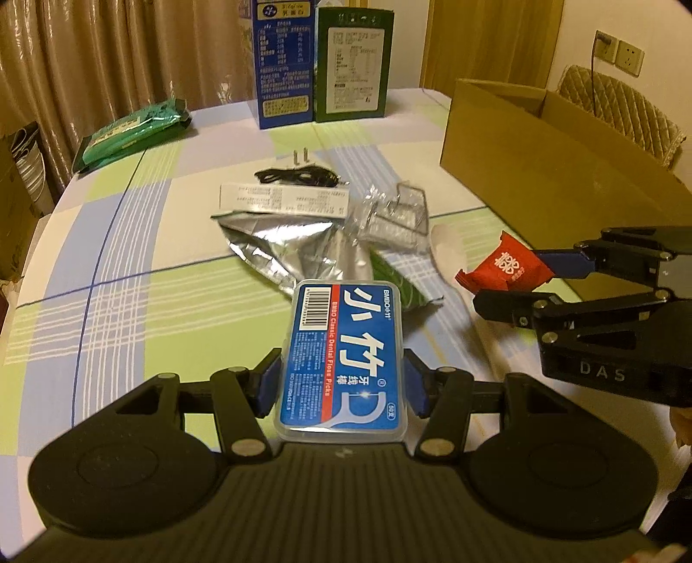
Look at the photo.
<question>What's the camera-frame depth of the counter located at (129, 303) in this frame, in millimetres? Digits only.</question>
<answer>241</answer>
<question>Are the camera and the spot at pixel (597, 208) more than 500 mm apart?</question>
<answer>No</answer>
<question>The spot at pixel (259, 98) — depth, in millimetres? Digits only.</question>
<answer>430</answer>
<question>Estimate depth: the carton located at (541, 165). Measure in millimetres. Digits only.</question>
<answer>259</answer>
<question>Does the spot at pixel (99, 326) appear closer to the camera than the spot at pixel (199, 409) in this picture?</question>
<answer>No</answer>
